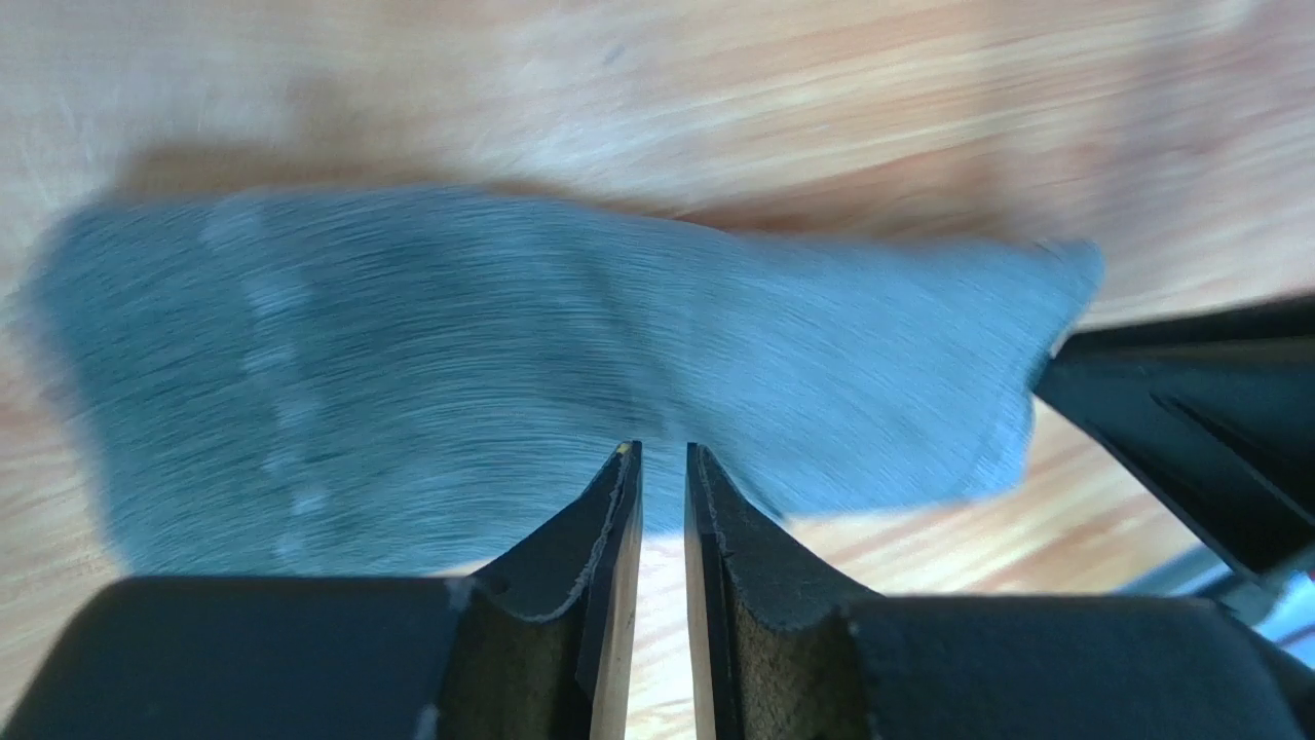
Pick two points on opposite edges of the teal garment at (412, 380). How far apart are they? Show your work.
Physical size ≈ 25.1 cm
Edges: (69, 380), (1031, 380)
Apparent size = 1031 - 69 = 962 px
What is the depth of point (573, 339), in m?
0.167
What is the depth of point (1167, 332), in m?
0.199
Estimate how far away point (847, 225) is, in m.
0.189
